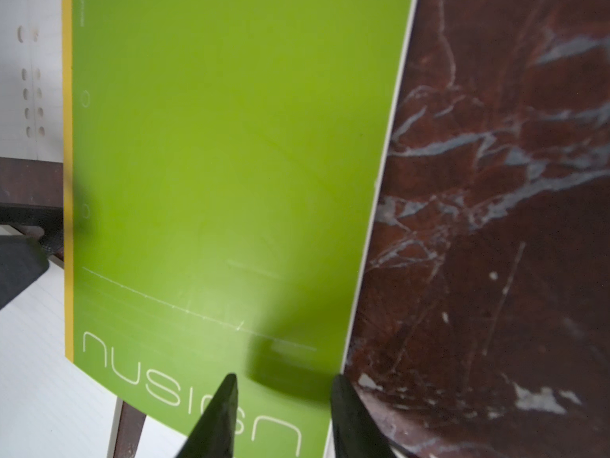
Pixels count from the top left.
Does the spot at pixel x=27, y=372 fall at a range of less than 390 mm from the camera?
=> Yes.
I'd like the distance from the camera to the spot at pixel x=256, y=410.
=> 104 mm.
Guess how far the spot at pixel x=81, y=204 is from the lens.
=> 120 mm.
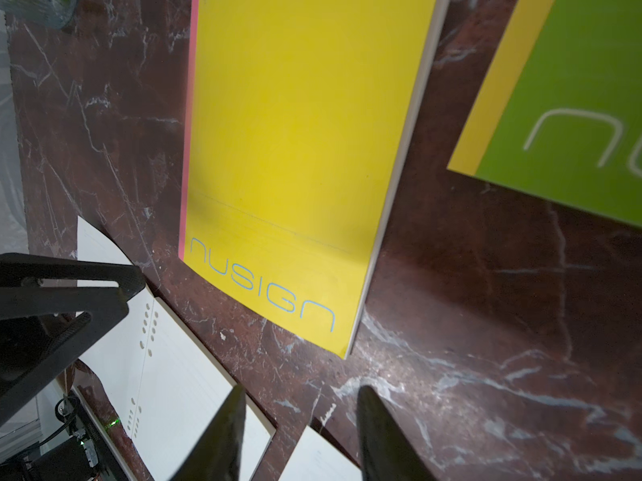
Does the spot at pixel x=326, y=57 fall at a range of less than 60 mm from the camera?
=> No.
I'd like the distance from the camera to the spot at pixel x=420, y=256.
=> 123 mm.
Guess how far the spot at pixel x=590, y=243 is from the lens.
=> 97 mm.
